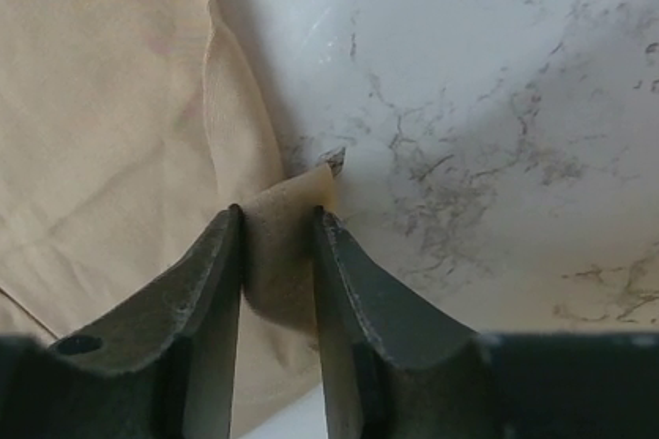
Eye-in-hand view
fingertips to the tan cloth at pixel (22, 106) along approach axis:
4 centimetres.
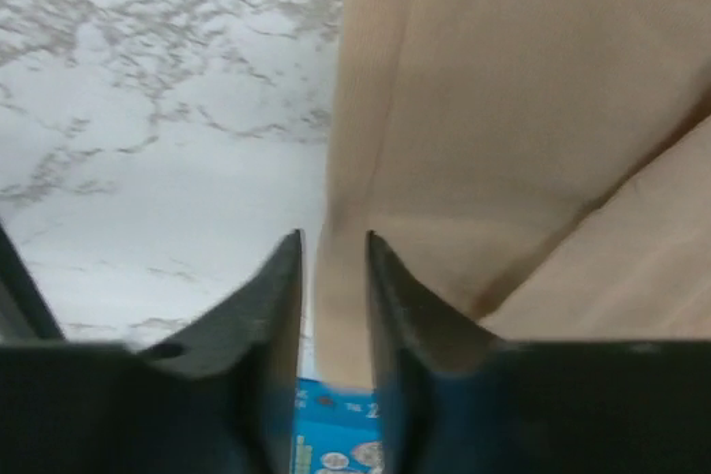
fingertips to the tan cloth at pixel (552, 4) along approach axis:
2 centimetres.
